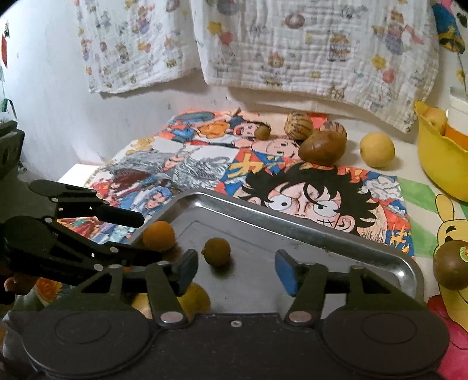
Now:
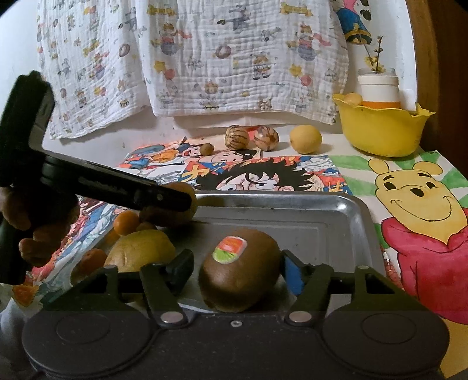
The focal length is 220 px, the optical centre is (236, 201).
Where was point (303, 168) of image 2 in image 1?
[369, 191]
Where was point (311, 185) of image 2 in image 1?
[374, 220]
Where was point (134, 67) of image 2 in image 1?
[184, 24]
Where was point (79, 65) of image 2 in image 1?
[120, 19]
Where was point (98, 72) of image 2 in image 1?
[142, 27]
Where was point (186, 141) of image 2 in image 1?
[240, 113]
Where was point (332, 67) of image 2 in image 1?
[420, 69]
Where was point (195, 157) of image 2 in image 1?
[248, 140]
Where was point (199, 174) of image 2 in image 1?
[251, 170]
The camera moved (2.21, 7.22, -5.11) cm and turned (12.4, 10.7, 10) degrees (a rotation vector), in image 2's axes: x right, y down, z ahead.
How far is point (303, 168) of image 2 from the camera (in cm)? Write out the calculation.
Match in image 1: (369, 191)
Lens distortion: too large to triangulate
Depth by eye: about 34.4 cm
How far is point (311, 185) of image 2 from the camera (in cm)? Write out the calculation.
Match in image 1: (374, 220)
Lens distortion: too large to triangulate
Depth by eye: about 29.6 cm
